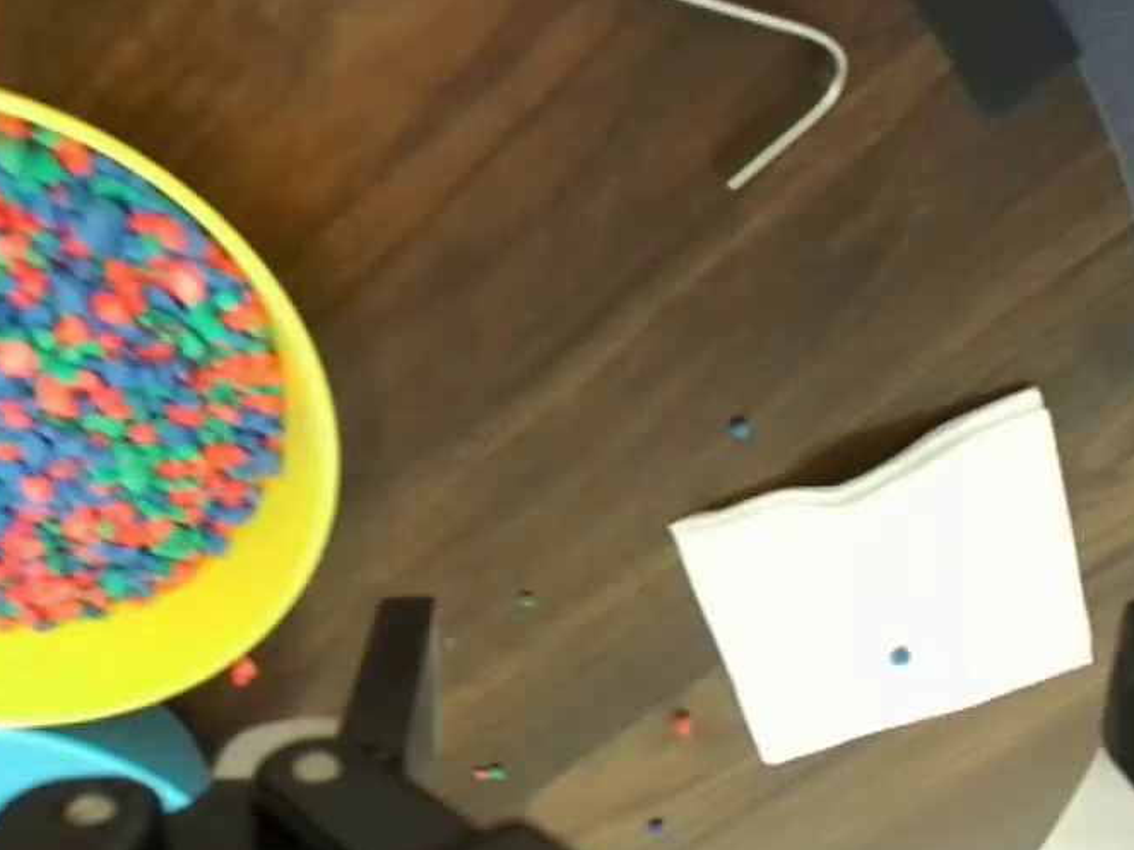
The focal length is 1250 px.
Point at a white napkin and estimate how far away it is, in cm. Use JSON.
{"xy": [886, 584], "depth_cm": 41.7}
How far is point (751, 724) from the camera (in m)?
0.455
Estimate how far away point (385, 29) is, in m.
0.307
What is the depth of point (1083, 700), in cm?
46.3
